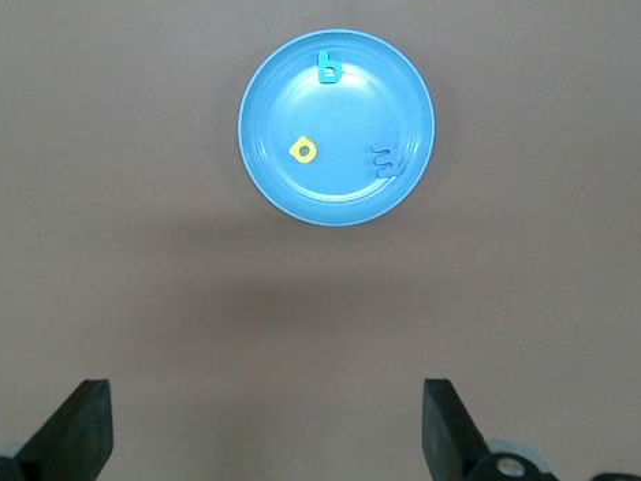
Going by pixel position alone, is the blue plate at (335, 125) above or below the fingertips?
The blue plate at (335, 125) appears above the fingertips in the 2D image.
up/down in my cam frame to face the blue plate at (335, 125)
In the picture, up.
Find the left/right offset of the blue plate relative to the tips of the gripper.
0.044 metres to the right to line up with the blue plate.
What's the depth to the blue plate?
0.548 metres or so.
